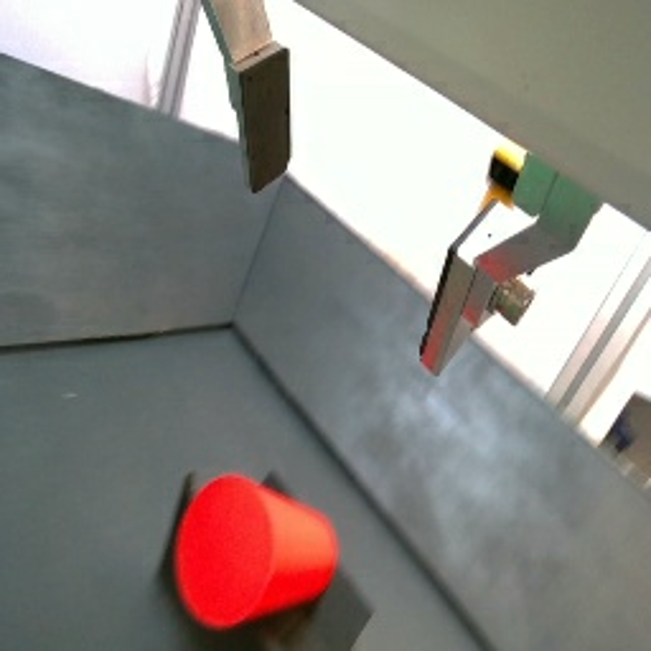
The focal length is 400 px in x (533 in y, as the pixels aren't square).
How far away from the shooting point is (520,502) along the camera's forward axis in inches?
16.29

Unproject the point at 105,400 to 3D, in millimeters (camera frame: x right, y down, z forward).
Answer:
(-198, 51, 370)

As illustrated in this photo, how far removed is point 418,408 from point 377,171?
33.5 centimetres

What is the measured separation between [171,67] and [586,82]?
1035mm

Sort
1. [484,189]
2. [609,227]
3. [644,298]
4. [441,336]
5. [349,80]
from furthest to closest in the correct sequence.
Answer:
[349,80]
[484,189]
[609,227]
[644,298]
[441,336]

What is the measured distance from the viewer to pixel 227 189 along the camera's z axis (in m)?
0.561

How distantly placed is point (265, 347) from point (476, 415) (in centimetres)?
26.7

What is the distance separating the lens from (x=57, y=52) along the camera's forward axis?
82.2 centimetres

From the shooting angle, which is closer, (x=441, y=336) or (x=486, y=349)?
(x=441, y=336)

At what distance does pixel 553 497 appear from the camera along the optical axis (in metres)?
0.412

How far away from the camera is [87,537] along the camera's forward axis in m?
0.279

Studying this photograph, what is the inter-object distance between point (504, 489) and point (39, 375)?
18.27 inches

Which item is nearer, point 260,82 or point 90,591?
point 260,82

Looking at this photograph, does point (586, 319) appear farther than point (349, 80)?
No

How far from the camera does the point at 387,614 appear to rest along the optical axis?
350mm

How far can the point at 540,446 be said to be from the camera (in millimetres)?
434

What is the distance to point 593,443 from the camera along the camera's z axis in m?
0.429

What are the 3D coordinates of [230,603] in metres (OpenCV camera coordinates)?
(-0.039, 0.093, 0.178)

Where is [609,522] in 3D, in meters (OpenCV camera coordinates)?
(0.293, 0.146, 0.396)

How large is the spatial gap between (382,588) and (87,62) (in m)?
0.975

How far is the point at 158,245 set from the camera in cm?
47.2

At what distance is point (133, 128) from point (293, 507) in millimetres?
391

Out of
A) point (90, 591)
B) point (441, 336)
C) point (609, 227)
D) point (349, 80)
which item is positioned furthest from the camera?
point (349, 80)
